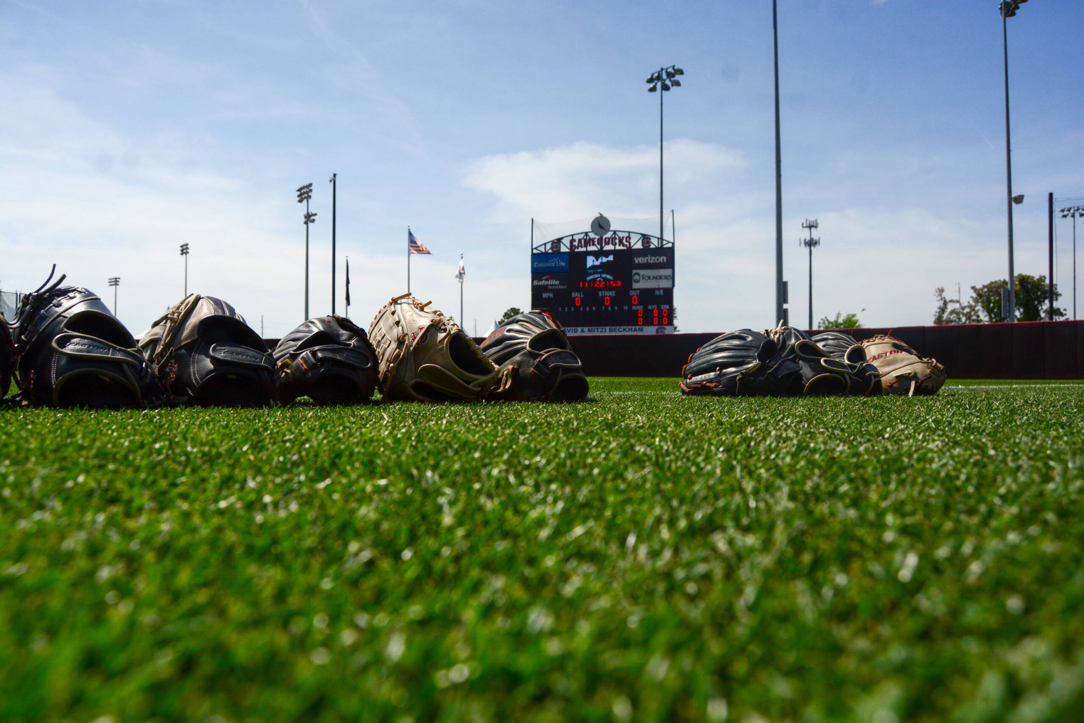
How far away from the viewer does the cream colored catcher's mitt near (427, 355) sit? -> Around 1.56 meters
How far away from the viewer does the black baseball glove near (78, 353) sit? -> Around 1.27 meters
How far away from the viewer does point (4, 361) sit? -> Around 1.32 meters
